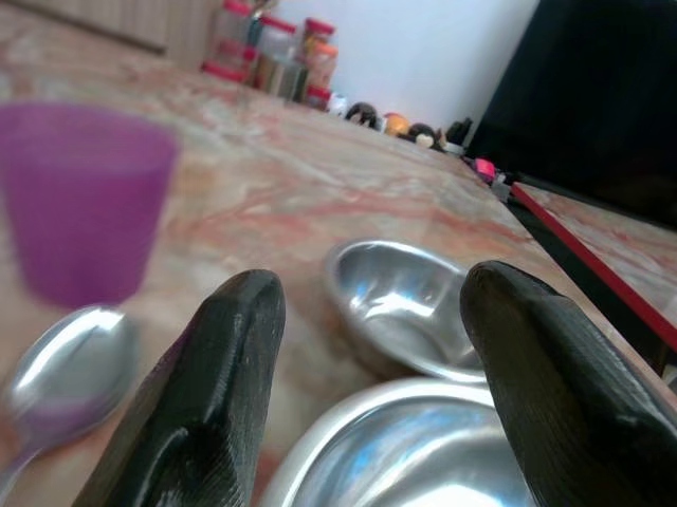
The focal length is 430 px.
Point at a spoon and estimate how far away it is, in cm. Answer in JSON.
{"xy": [67, 370], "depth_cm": 15.6}
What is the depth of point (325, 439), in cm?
13.8
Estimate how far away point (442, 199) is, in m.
0.57
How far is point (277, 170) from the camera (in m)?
0.46
